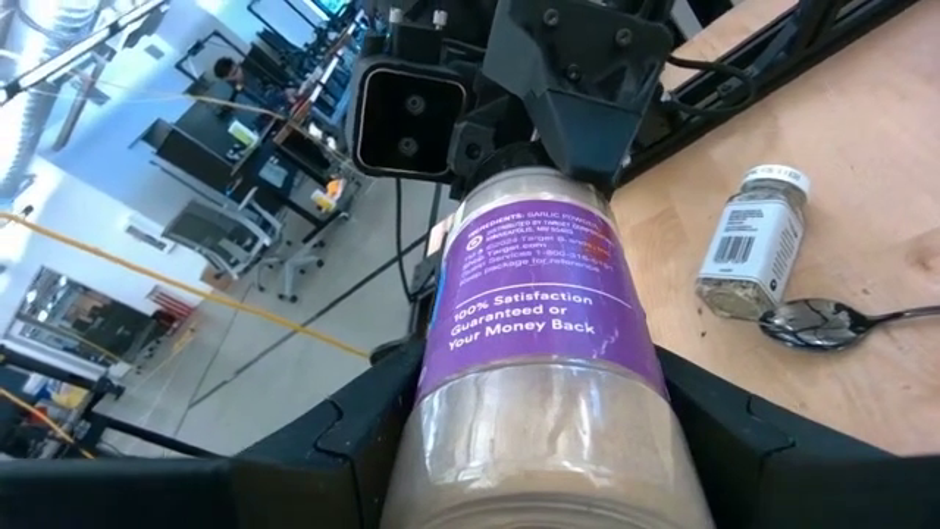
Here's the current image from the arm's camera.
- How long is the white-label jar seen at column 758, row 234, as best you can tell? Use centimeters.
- I'd guess 11.1 centimeters.
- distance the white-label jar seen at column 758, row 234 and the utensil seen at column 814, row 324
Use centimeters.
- Estimated: 6.5 centimeters.
